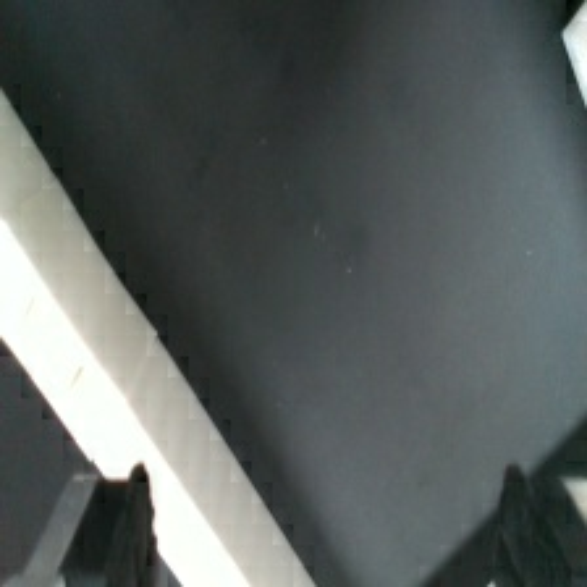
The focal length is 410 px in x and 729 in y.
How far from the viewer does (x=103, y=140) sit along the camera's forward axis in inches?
5.99

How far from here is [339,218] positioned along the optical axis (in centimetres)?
15.5

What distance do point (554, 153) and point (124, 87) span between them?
0.15 meters

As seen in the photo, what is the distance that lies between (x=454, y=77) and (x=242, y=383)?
0.10m

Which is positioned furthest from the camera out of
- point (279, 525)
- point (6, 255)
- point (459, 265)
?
point (279, 525)

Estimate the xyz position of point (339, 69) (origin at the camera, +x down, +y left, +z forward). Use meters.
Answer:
(-0.043, -0.014, 0.143)

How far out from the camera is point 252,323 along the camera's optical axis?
0.545 ft

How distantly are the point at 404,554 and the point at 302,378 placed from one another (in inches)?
2.69

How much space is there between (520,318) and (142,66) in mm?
150

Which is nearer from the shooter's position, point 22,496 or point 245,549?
point 245,549

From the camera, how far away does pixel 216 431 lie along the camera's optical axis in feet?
0.58

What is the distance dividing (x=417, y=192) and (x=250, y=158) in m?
0.06

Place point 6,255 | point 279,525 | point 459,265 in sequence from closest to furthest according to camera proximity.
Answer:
point 6,255 → point 459,265 → point 279,525

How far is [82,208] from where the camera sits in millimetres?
158

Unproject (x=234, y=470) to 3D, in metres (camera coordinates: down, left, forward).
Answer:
(0.043, 0.027, 0.176)

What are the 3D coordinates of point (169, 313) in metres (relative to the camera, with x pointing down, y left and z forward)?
(0.005, 0.052, 0.166)

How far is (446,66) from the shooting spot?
0.14 m

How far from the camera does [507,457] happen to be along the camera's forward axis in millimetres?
175

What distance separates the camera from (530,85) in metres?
0.14

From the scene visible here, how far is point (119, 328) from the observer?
15.5 centimetres

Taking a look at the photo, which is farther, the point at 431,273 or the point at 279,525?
the point at 279,525

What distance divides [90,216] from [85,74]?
3.0cm
